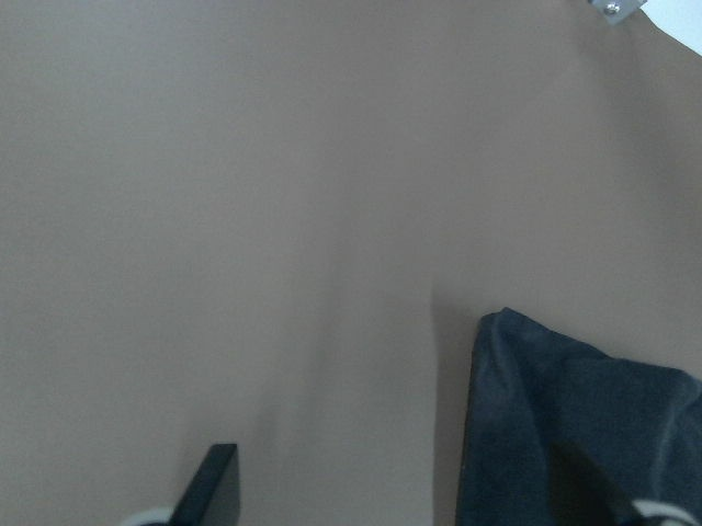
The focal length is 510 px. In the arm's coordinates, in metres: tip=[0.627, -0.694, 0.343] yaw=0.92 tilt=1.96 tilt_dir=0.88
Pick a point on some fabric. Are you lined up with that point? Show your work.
Fabric: at (544, 388)
Spot straight below the gripper: (393, 446)
Offset right in the image ≈ 0.107 m
Offset up in the image ≈ 0.008 m
Image right, in the arm's axes = (cos(yaw), sin(yaw)) = (cos(0.92), sin(0.92)) = (0.606, 0.796)
Image up, in the arm's axes = (-sin(yaw), cos(yaw)) = (-0.796, 0.606)
Move = offset right × image right + offset up × image up = 0.107 × (0.606, 0.796) + 0.008 × (-0.796, 0.606) = (0.058, 0.090) m
Target = tip + move = (0.627, -0.694) + (0.058, 0.090) = (0.685, -0.604) m
Distance to move = √(0.058² + 0.090²) = 0.107 m
Lined up (within 0.02 m)? 0.107 ≥ 0.02, so no
